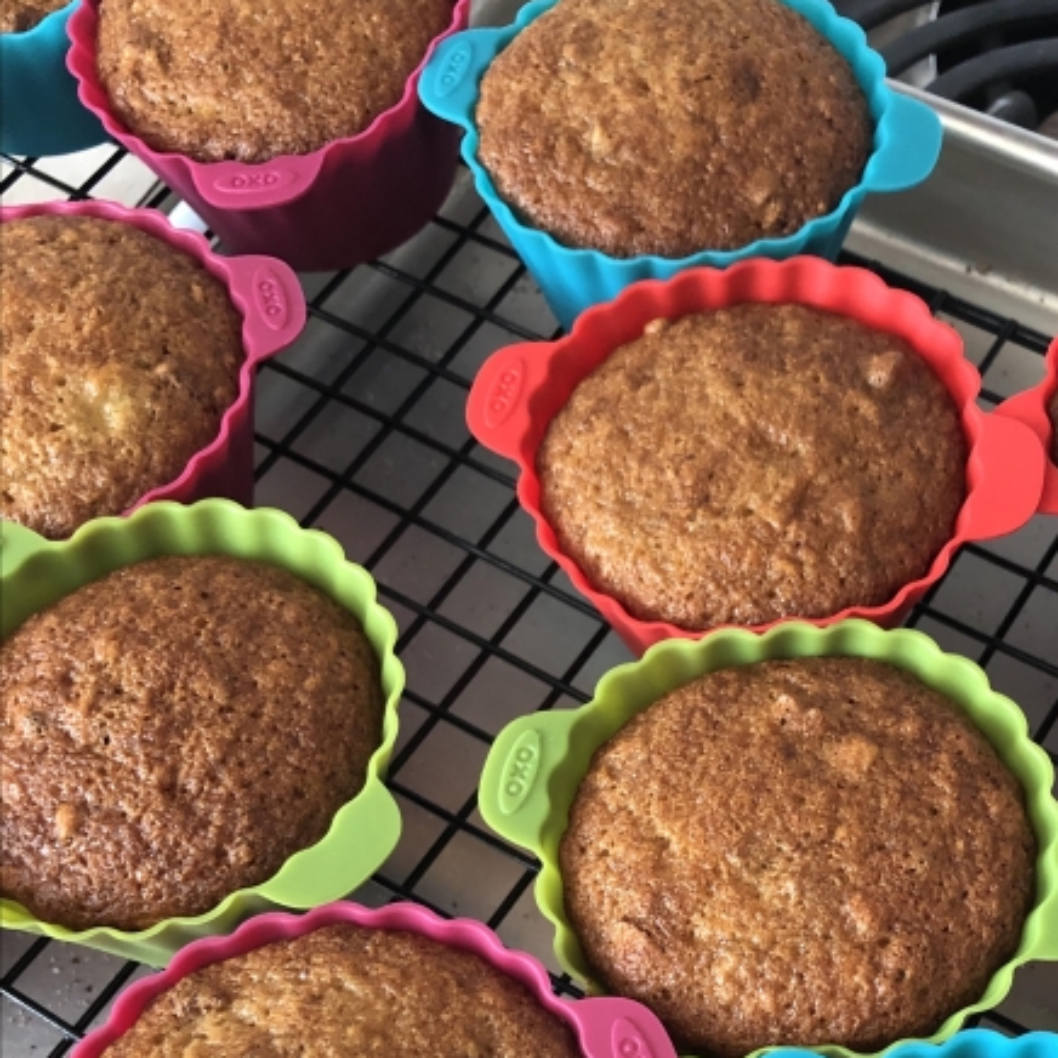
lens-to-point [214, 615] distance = 0.345 metres
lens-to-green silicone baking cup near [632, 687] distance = 0.342 metres
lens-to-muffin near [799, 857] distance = 0.321 metres
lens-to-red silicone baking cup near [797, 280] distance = 0.373 metres
